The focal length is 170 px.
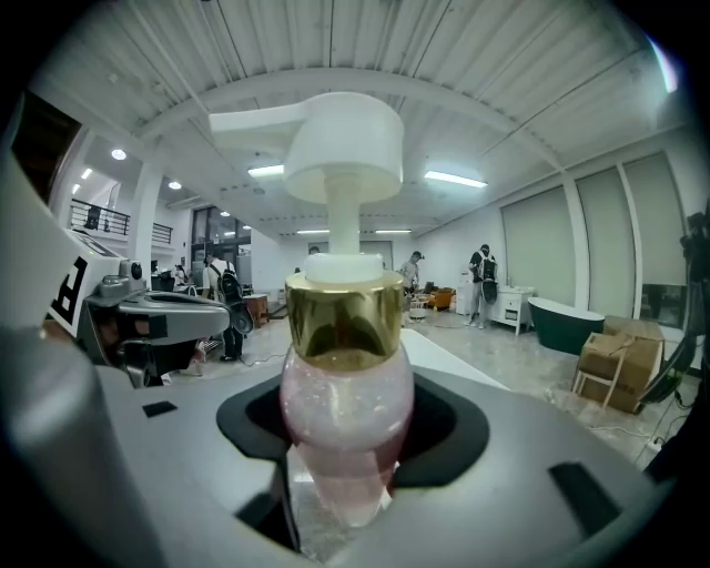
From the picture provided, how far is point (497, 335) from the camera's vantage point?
2.468m

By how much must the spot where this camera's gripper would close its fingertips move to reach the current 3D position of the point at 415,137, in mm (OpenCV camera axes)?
(810, -1964, 1628)

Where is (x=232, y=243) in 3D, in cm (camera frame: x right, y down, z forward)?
(-563.7, -176.6, 666.1)

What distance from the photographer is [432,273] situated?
19.285ft

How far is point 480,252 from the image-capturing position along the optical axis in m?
2.919

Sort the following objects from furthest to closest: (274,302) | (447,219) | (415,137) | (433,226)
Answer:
(274,302) > (433,226) > (447,219) > (415,137)

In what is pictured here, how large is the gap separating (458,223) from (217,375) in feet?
20.578

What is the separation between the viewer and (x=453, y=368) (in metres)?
0.988

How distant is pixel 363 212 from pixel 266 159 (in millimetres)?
3032

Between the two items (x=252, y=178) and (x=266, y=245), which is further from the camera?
(x=266, y=245)

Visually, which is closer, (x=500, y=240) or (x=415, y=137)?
(x=415, y=137)

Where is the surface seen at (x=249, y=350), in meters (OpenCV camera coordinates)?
(-1.833, 1.189, 2.522)

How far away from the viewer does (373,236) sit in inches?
269.14

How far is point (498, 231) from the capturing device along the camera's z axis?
308.4 centimetres

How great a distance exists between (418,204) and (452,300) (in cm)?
290.5

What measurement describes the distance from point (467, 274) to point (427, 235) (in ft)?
8.260

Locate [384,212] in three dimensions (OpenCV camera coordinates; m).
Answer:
(0.861, -2.000, 4.597)

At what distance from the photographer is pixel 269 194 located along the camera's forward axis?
3.039 m

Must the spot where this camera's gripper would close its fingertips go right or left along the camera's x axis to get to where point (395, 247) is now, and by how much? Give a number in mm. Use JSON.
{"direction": "right", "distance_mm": 1710}

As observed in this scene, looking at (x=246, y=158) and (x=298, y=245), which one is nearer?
(x=246, y=158)

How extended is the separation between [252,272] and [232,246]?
5.942ft

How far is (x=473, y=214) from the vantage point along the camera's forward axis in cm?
377.9

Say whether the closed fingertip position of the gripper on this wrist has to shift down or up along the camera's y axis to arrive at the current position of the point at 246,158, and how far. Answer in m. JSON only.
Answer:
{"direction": "up", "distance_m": 1.827}

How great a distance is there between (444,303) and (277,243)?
653.0 centimetres

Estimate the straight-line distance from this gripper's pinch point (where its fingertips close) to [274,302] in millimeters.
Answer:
7118

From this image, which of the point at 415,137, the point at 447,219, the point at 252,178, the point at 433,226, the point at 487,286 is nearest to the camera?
the point at 415,137

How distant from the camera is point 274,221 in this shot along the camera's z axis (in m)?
4.651
